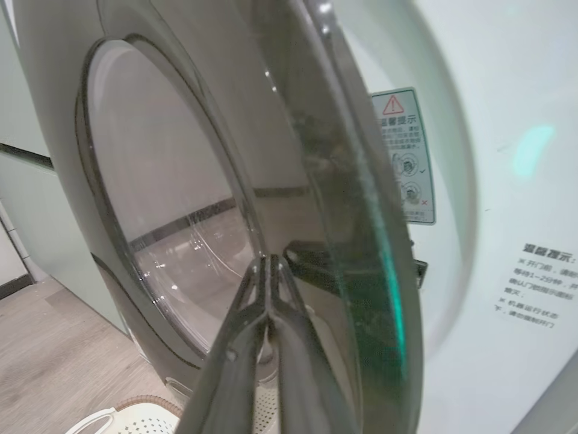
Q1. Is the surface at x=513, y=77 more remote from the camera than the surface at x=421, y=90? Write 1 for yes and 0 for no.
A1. 0

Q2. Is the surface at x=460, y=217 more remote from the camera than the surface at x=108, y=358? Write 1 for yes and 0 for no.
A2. 0

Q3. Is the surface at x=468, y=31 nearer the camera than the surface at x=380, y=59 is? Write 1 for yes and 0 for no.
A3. 1

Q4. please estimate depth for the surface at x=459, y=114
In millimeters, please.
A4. roughly 144 mm

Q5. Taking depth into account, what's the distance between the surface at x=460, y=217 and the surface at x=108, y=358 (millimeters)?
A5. roughly 843 mm

